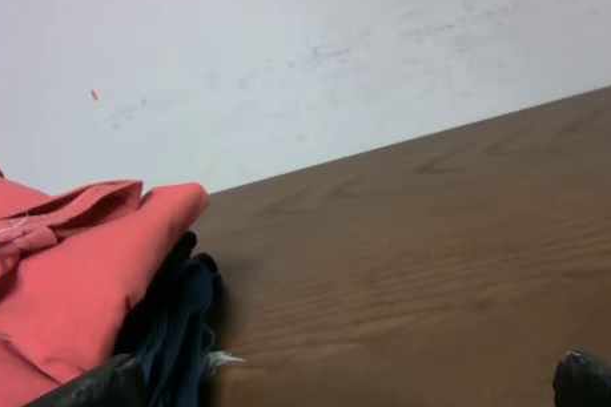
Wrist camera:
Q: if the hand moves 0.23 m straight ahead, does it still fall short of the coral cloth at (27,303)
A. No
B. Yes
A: A
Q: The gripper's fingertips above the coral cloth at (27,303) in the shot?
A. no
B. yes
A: A
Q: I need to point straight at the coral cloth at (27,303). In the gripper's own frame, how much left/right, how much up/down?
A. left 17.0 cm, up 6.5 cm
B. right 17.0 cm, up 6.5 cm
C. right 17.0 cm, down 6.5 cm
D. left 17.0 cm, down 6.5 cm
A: D
